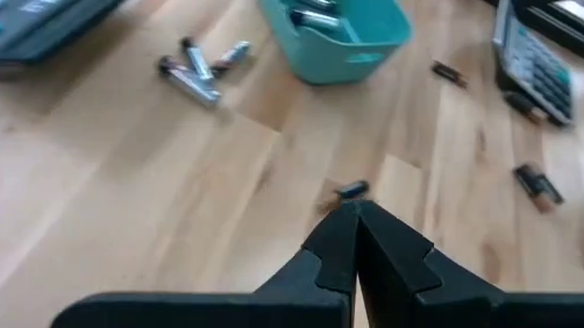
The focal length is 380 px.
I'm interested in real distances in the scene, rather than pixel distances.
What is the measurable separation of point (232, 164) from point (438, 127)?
202 mm

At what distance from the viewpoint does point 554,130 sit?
406mm

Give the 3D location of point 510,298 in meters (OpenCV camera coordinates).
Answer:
(0.021, 0.013, 0.035)

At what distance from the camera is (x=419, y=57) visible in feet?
1.29

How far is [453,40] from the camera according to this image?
1.420 ft

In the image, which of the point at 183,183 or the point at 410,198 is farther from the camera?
the point at 410,198

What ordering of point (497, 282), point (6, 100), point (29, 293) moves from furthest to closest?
point (497, 282), point (6, 100), point (29, 293)

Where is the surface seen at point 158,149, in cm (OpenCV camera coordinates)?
(-8.7, -1.0, 25.6)

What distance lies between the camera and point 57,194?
8.85 inches

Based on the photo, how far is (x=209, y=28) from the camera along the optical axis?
1.057ft

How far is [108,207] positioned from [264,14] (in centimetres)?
21.7

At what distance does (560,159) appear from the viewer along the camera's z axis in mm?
382

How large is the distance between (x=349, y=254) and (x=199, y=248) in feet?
0.58

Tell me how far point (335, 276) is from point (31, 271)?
20.1 cm

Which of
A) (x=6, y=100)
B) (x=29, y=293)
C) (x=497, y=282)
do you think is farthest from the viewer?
(x=497, y=282)

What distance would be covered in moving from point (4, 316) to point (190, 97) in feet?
0.54

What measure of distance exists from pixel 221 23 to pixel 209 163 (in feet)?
0.46

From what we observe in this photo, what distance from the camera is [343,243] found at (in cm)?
7.6

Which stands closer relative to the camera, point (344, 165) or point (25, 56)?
point (25, 56)

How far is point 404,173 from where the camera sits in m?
0.31

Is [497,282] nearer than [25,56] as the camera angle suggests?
No

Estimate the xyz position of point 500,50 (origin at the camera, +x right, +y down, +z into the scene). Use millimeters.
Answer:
(226, -123, 385)

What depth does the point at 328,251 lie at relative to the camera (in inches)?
2.83
